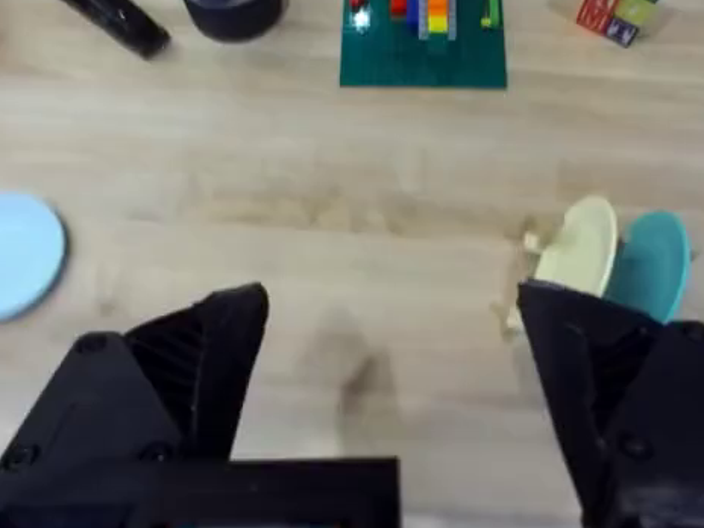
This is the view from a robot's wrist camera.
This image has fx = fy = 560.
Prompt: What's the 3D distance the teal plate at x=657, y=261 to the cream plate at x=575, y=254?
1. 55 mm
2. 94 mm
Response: 1

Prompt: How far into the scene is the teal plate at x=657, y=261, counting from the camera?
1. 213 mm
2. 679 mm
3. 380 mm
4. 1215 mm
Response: 3

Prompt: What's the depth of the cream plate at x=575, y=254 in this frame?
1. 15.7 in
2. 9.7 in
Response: 1

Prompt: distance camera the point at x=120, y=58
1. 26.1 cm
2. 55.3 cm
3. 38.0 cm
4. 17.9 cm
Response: 2

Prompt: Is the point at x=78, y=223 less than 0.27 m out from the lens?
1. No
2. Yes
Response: 1

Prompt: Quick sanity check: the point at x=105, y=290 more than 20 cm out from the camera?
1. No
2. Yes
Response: 2

